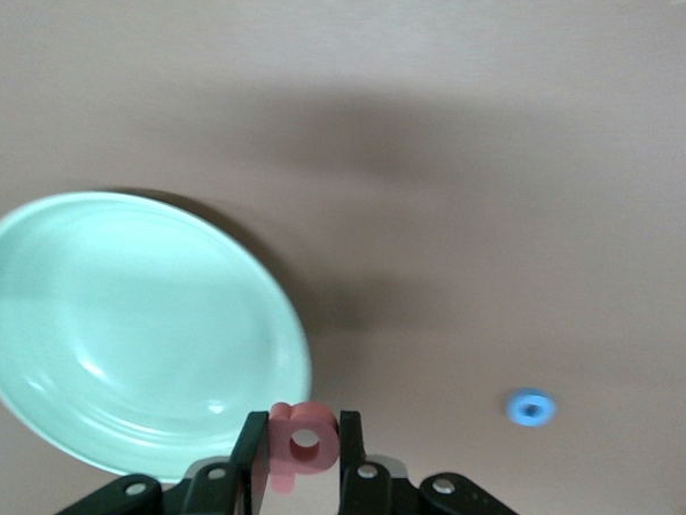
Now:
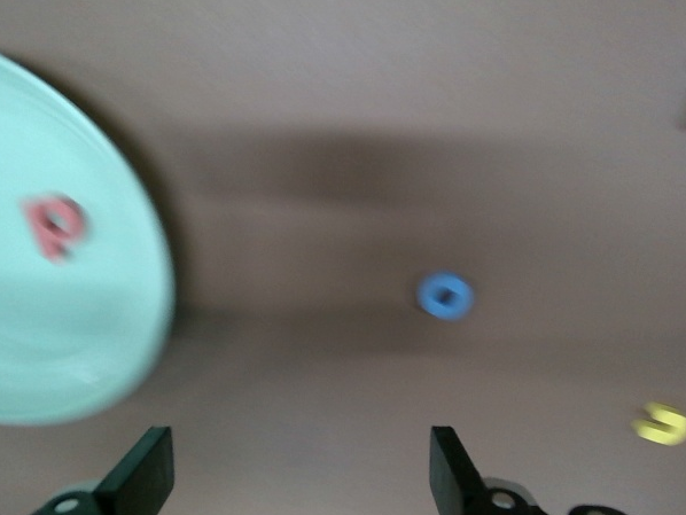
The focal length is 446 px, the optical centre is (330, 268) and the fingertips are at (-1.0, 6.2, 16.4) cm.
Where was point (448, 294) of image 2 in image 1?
[532, 407]
